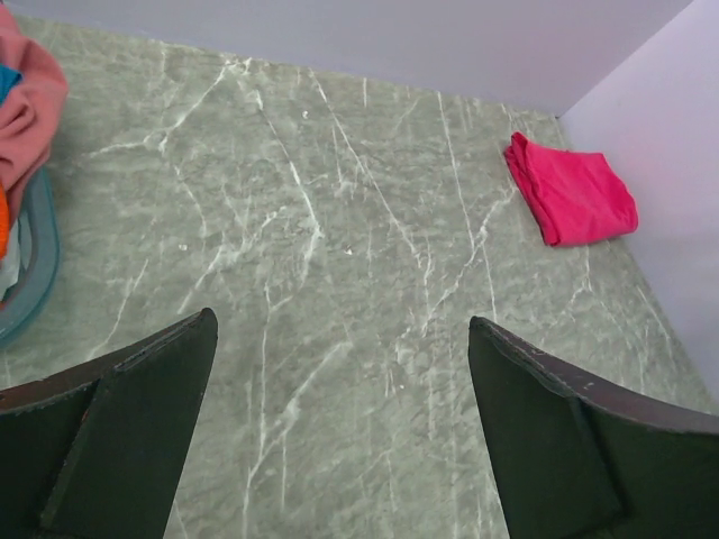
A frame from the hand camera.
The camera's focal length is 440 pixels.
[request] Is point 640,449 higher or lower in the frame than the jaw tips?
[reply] In the frame, point 640,449 appears lower than the jaw tips.
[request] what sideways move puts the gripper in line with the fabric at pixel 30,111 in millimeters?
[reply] To be in line with the fabric at pixel 30,111, the fingertips should slide 216mm left.
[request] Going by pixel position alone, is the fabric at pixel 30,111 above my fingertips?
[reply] Yes.
